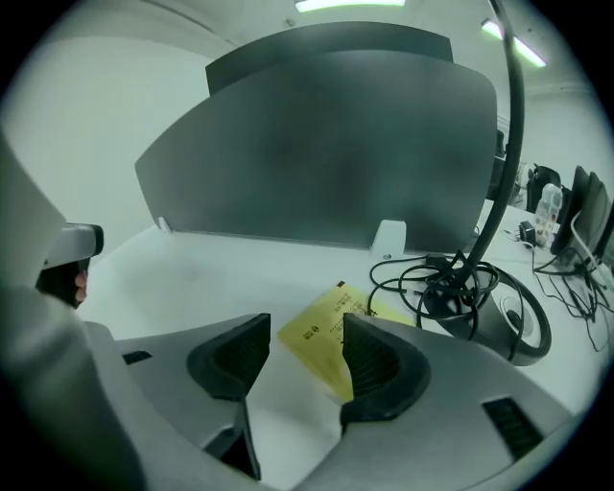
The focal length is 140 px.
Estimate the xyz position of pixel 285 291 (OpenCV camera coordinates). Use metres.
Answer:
(-0.022, 0.055, 0.158)

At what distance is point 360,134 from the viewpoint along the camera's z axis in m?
0.12

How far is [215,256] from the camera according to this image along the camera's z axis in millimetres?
227

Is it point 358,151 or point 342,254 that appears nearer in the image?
point 358,151

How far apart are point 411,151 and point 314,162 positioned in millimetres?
107

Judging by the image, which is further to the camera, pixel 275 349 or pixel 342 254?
pixel 342 254

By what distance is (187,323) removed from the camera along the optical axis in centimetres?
12.1

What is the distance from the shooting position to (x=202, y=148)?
0.591 feet

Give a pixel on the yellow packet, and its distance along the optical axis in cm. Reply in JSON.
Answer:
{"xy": [327, 335], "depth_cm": 10.8}

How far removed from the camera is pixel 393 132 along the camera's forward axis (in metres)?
0.11

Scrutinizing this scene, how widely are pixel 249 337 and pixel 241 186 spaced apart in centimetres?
20.3

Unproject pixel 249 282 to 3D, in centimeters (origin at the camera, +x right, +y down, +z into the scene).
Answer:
(-7.0, 5.1, 17.2)

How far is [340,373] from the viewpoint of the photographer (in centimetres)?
8.2

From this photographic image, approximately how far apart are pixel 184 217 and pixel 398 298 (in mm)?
437

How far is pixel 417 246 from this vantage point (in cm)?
17.0

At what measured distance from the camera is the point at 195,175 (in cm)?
21.5

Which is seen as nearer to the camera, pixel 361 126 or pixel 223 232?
pixel 361 126

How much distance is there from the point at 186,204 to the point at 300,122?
293 millimetres
